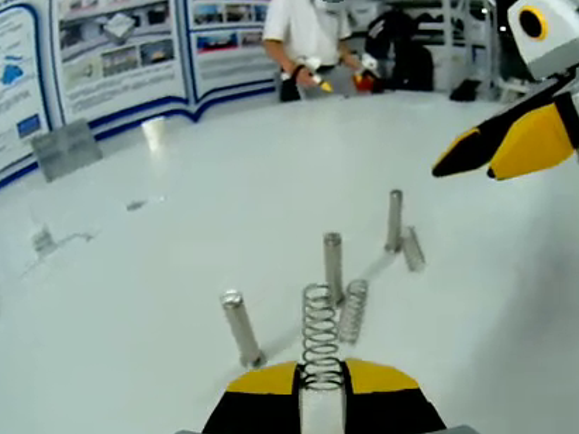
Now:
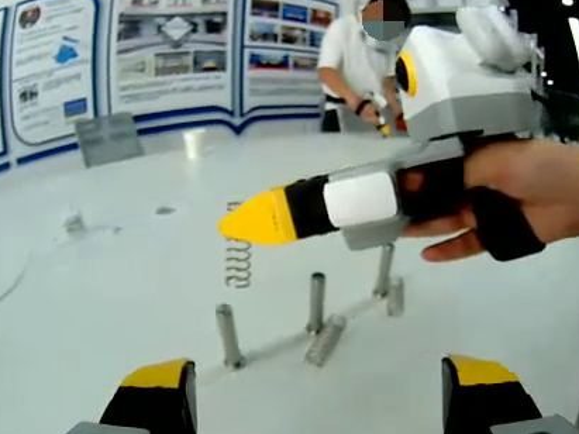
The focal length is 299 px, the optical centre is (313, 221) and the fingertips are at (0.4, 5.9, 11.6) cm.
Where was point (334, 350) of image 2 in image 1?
[363, 321]
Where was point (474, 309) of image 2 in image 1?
[493, 247]
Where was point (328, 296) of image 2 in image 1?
[344, 260]
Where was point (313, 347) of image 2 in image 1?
[340, 322]
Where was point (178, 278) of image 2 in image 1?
[165, 273]
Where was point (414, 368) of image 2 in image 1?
[456, 321]
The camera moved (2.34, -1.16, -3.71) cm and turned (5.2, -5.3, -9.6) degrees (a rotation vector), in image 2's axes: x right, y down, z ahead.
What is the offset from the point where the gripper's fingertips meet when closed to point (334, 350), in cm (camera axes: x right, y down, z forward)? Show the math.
In image 1: (363, 321)
Lens distortion: small
Corrected for the turn = (363, 321) rotated by (-5.2, 5.3, 9.6) degrees = (373, 364)
Shift in x = 373 − 334 = 39 px
Pixels from centre = 373 − 313 = 60 px
Depth = (focal length × move right − pixels from centre × move ahead) / shift = (299 × 2.34 − 60 × (-3.71)) / 39 = (699.66 − (-222.6)) / 39 = 922.26 / 39 = 23.6 cm
Right of the camera ≈ 1.8 cm
Down from the camera ≈ 11.0 cm
Offset = (right, down, depth) − fingertips = (1.8, 11.0, 23.6) − (0.4, 5.9, 11.6) = (1.4, 5.1, 12.0) cm
Between the fingers? no
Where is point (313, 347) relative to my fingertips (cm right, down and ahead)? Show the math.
In image 1: (340, 322)
Lens distortion: small
Corrected for the turn = (340, 322) rotated by (-5.2, 5.3, 9.6) degrees = (349, 360)
Shift in x = 349 − 313 = 36 px
Pixels from centre = 349 − 313 = 36 px
Depth = (focal length × move right − pixels from centre × move ahead) / shift = (299 × 2.34 − 36 × (-3.71)) / 36 = (699.66 − (-133.56)) / 36 = 833.22 / 36 = 23.1 cm
Right of the camera ≈ 0.0 cm
Down from the camera ≈ 10.4 cm
Offset = (right, down, depth) − fingertips = (0.0, 10.4, 23.1) − (0.4, 5.9, 11.6) = (-0.4, 4.5, 11.5) cm
Between the fingers? no
